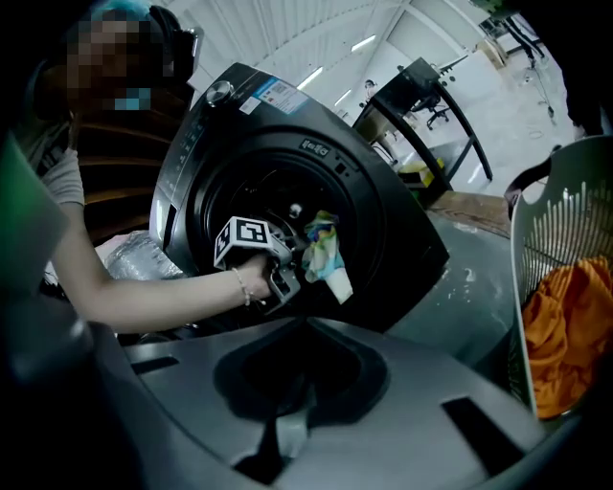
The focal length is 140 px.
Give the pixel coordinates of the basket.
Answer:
[565, 239]

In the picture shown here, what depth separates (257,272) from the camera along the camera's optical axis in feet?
0.751

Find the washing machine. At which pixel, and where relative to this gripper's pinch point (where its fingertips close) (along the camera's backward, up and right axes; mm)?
[383,239], offset (-208, 69, 181)

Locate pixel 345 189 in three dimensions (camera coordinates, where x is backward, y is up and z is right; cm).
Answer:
(-28.7, 11.9, 7.6)

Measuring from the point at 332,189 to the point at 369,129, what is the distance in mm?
801

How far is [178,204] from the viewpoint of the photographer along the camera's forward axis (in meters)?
0.283

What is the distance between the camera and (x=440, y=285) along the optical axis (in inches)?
14.00

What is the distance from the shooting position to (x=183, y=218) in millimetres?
295

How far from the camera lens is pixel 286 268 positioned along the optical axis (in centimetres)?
25.8

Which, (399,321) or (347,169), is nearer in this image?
(347,169)

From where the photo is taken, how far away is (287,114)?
0.220 metres

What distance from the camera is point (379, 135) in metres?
0.785

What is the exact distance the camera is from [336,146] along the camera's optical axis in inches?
9.84

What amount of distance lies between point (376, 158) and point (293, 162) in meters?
0.173

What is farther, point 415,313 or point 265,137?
point 415,313

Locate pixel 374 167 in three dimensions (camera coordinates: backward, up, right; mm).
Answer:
(-263, 163, 135)

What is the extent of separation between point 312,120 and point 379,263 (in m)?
0.350

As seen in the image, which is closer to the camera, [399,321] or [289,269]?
[289,269]

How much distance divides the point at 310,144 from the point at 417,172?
2.141 feet
